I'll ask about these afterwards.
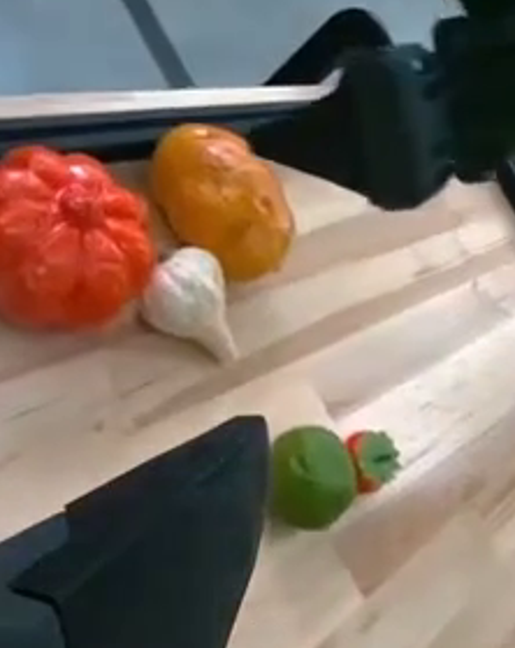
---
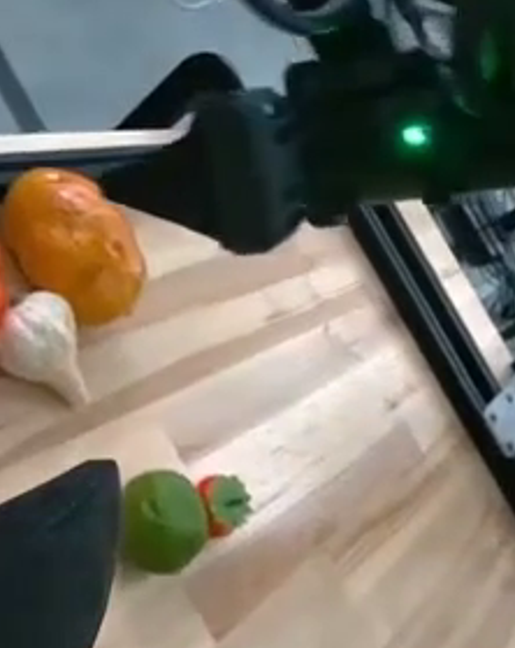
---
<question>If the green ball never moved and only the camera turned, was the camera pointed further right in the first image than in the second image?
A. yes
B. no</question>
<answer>B</answer>
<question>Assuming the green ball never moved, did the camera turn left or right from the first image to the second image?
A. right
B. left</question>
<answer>A</answer>
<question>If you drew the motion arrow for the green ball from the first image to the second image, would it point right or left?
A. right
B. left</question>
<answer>B</answer>
